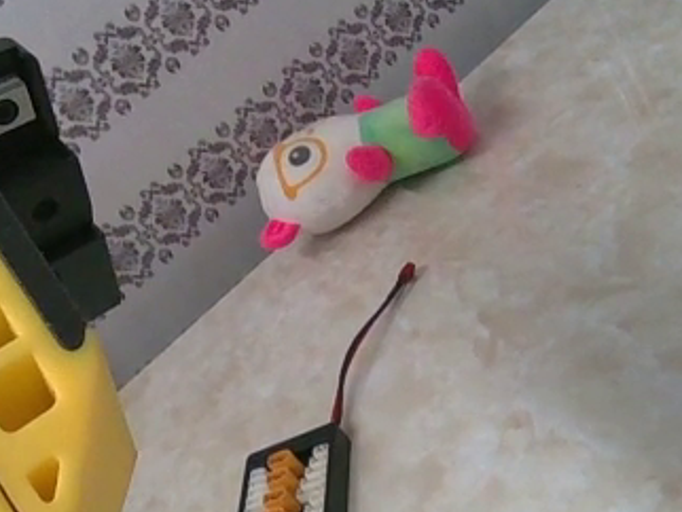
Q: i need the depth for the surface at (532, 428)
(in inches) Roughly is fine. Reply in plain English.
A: Around 17 in.
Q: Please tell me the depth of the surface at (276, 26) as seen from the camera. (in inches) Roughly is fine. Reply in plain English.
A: The depth is 31 in.
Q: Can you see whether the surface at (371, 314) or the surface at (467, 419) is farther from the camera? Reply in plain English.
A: The more distant is the surface at (371, 314).
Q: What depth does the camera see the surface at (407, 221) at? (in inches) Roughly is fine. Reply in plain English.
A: It's 27 in away.
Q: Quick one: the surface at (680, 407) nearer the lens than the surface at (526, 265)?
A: Yes
